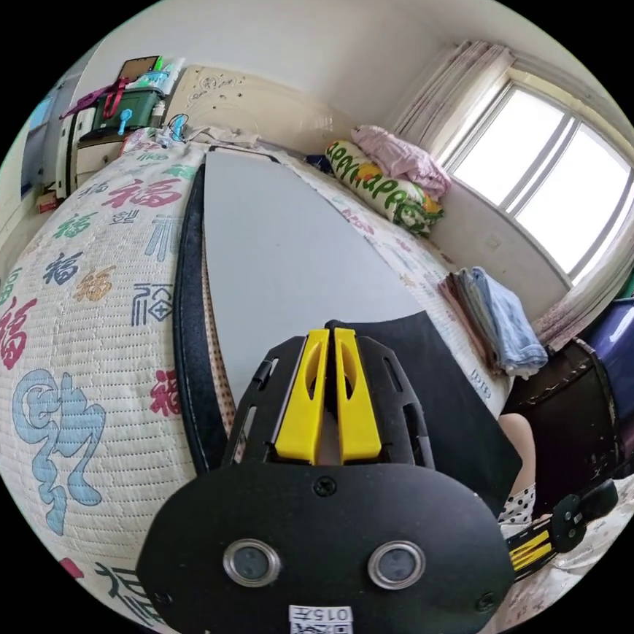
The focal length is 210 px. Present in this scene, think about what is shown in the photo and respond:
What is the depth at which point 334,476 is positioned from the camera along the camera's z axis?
0.153 ft

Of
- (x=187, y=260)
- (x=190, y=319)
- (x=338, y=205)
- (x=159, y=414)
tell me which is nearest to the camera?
(x=159, y=414)

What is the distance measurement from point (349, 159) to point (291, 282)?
2.18 meters

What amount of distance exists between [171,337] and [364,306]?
42.1 centimetres

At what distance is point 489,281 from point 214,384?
123.0 cm

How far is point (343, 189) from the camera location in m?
1.78

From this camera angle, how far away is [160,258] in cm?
35.7

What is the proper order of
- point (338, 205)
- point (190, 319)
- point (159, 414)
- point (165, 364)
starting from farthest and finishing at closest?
point (338, 205)
point (190, 319)
point (165, 364)
point (159, 414)

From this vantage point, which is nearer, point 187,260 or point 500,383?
point 187,260

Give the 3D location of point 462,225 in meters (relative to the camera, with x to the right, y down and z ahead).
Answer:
(1.526, -0.998, 1.716)

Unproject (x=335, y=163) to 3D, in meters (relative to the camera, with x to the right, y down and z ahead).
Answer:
(0.192, -1.765, 1.973)

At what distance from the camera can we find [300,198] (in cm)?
89.6

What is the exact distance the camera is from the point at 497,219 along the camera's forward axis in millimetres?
1397

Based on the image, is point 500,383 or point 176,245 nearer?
point 176,245

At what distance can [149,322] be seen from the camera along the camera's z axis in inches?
10.73

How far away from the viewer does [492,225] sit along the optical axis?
146.1 centimetres

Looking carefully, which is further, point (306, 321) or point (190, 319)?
point (306, 321)

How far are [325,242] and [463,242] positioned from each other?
76.29 inches

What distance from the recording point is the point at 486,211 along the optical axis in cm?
147.3

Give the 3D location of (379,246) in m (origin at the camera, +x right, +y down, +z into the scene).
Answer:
(0.304, -0.345, 0.944)

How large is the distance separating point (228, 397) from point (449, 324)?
2.797ft

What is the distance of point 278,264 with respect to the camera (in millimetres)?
476

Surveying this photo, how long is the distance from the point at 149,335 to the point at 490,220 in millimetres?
2523
